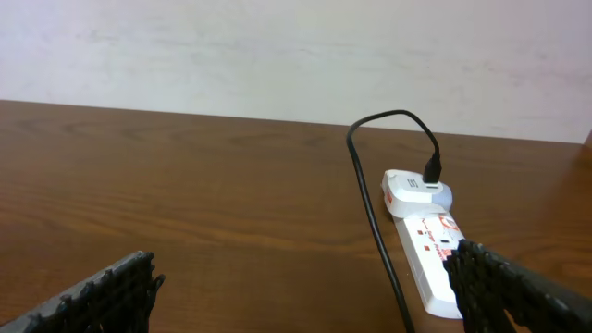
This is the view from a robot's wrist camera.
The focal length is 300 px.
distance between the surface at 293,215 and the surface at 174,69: 0.395 meters
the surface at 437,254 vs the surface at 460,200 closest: the surface at 437,254
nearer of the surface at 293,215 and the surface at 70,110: the surface at 293,215
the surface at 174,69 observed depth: 0.577 meters
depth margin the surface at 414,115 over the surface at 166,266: 0.291 meters
